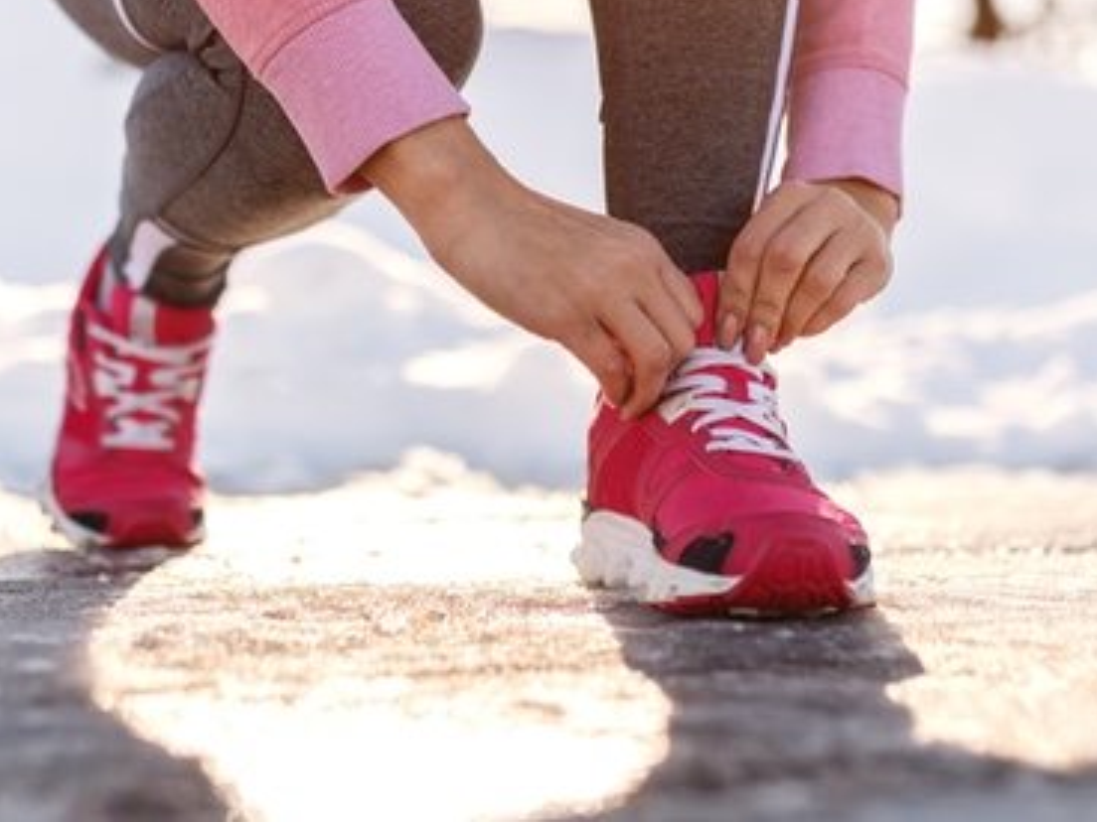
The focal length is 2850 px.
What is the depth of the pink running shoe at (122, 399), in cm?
196.5
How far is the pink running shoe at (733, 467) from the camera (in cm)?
146.3
